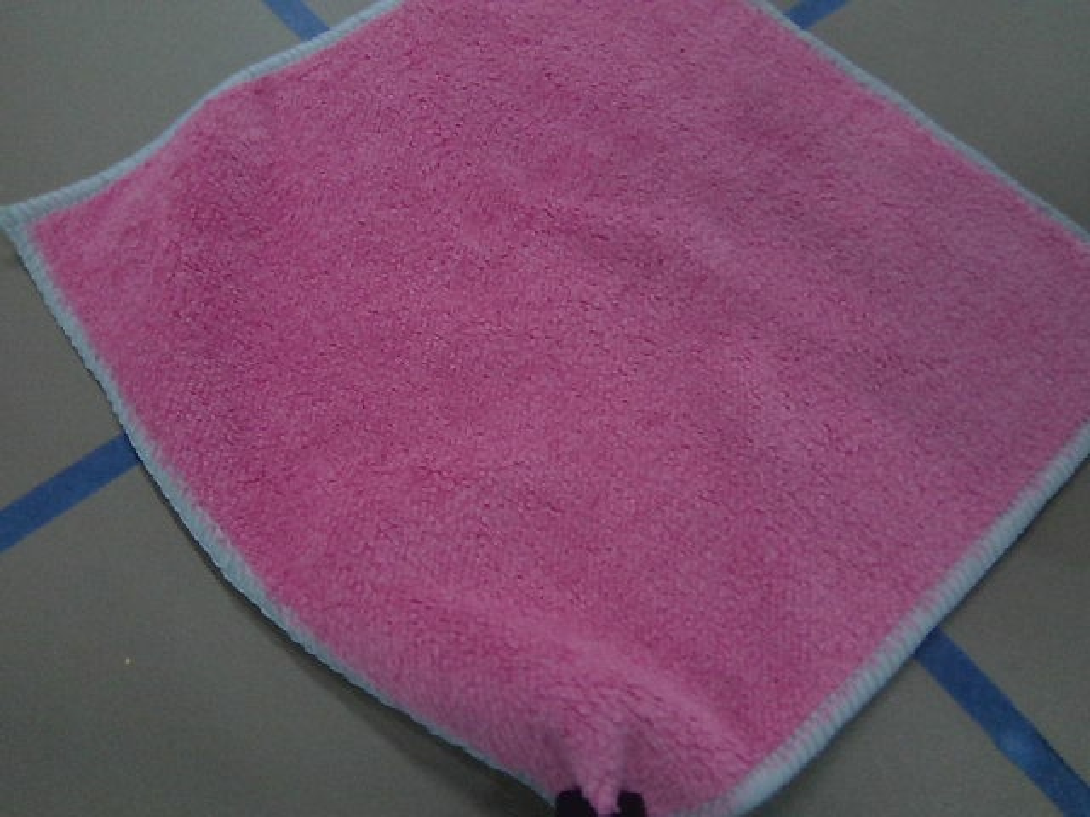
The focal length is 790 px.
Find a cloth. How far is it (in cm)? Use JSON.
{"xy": [562, 394], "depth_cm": 20.3}
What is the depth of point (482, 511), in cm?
18.9
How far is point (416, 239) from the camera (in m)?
0.222
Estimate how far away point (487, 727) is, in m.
0.164
